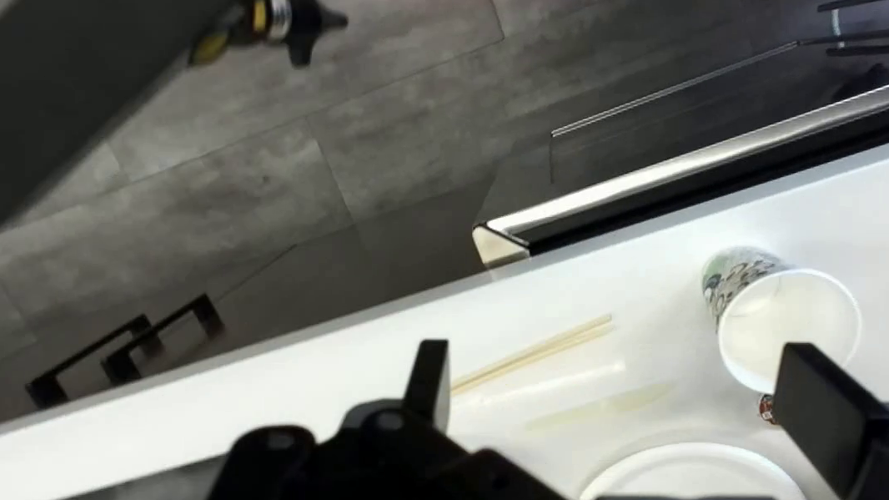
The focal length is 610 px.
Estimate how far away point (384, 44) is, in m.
1.234
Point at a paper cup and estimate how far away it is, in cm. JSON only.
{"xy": [741, 289], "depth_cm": 38.9}
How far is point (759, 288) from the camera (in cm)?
49.1
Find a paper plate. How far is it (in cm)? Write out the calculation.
Pixel: (691, 453)
Edge pixels: (602, 471), (789, 475)
Apparent size = sqrt((789 - 602)**2 + (475 - 471)**2) = 187 px
Actual size ~ 16.2 cm
Distance = focal length * actual size / apparent size = 610 * 16.2 / 187 = 52.8 cm
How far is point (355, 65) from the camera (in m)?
1.253
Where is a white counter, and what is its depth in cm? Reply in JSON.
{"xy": [625, 285], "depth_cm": 50.8}
